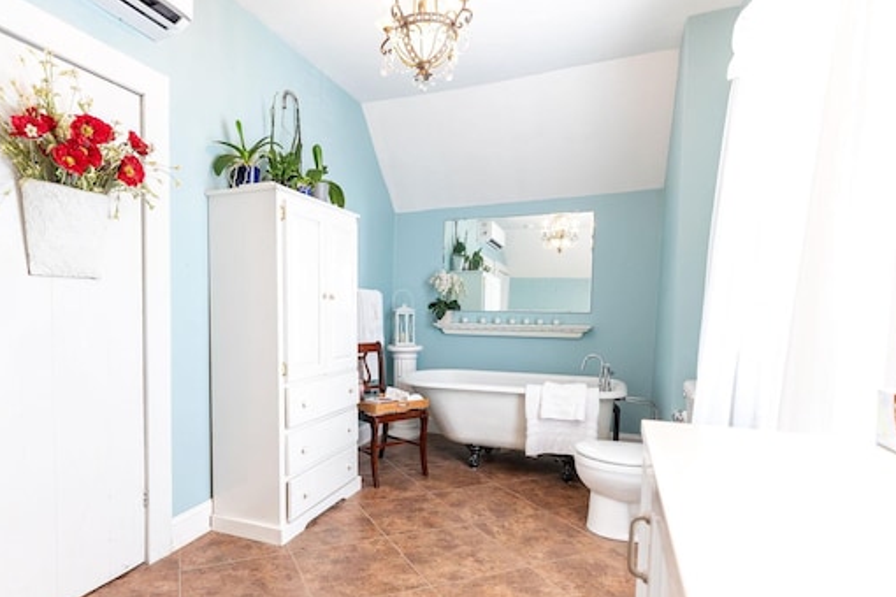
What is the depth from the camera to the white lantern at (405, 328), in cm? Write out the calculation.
Opposite edges: (404, 304), (404, 346)
Physical size across the line of sight ≈ 37.7 cm
Apparent size = 346 - 304 = 42 px
Focal length ≈ 530 px
Depth = focal length · physical size / apparent size = 530 · 37.7 / 42 = 475.7 cm
